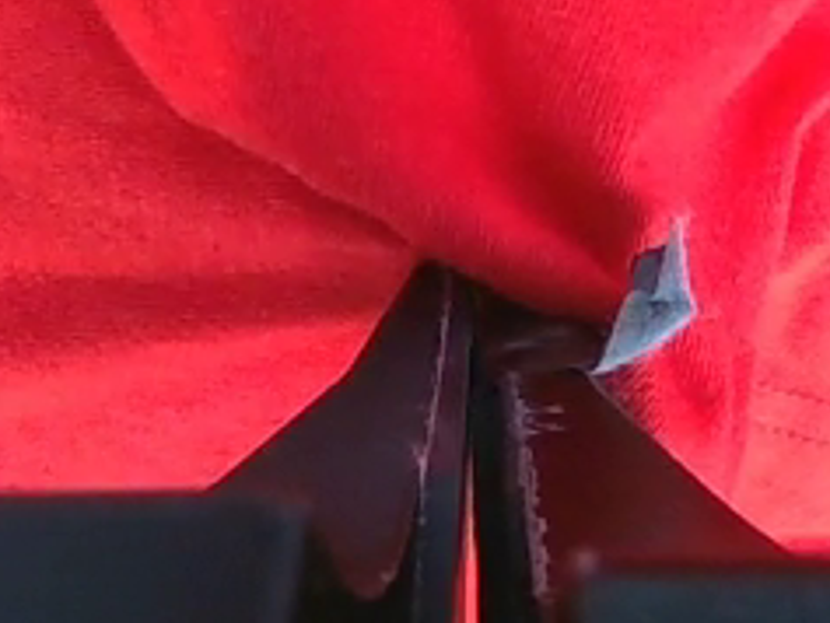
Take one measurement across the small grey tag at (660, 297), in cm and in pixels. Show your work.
Physical size ≈ 1.4 cm
Opposite edges: (637, 361), (685, 234)
Size in the image = √((685 − 637)² + (361 − 234)²) = 136 px
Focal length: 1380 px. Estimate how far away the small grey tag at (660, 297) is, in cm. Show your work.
Distance from the camera = focal length × physical size ÷ size in the image = 1380 × 1.4 ÷ 136 = 14.2 cm
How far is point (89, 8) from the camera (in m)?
0.117
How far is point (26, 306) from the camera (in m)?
0.133
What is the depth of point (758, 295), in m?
0.160
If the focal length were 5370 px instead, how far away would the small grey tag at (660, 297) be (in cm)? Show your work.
Distance from the camera = focal length × physical size ÷ size in the image = 5370 × 1.4 ÷ 136 = 55.3 cm
